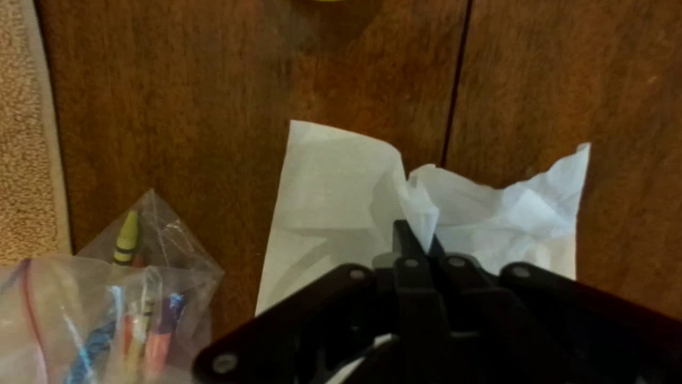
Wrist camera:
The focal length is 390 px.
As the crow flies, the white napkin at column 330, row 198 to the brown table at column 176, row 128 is 0.08 m.
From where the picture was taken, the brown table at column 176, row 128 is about 0.18 m away.
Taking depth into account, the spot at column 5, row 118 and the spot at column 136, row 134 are 0.05 m apart.
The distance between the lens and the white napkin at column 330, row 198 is 0.19 m.
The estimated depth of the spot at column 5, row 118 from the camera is 0.17 m.
